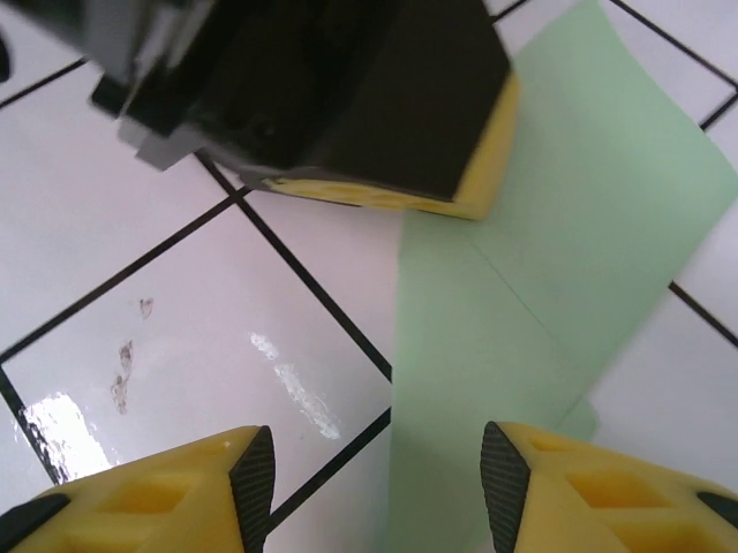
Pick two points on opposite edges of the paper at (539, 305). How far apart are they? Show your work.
Real size ≈ 8.7 cm
Edges: (405, 223), (614, 351)
Apparent size = sqrt((614 - 405)^2 + (351 - 223)^2) = 245 px
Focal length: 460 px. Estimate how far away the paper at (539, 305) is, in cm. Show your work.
Distance from the camera = focal length * real size / apparent size = 460 * 8.7 / 245 = 16.3 cm
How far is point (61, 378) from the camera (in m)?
0.15
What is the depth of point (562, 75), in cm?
20.1
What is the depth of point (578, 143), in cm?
18.8
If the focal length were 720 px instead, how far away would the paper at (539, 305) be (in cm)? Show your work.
Distance from the camera = focal length * real size / apparent size = 720 * 8.7 / 245 = 25.6 cm
